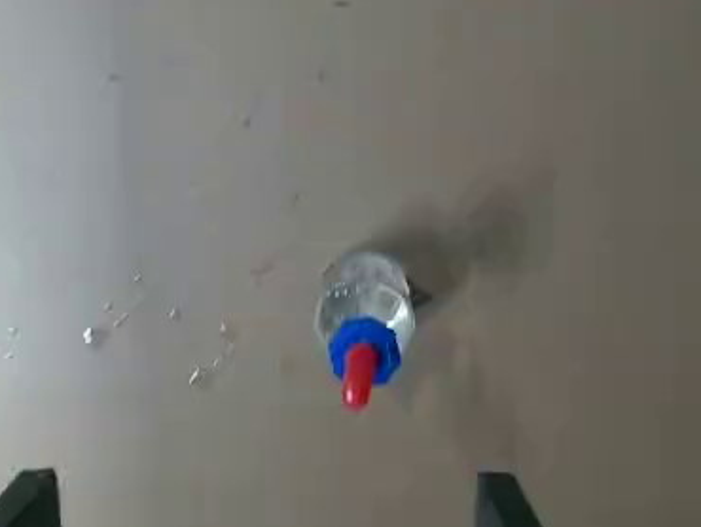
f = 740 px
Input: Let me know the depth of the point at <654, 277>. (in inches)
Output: About 18.3 inches from the camera.
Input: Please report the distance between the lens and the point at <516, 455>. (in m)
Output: Looks like 0.499 metres.
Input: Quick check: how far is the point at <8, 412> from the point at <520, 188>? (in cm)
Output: Close to 36.7 centimetres.
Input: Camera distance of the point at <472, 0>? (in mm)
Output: Its depth is about 416 millimetres.
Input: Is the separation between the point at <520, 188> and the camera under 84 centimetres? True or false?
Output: True.
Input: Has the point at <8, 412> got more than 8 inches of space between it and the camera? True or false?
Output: True.
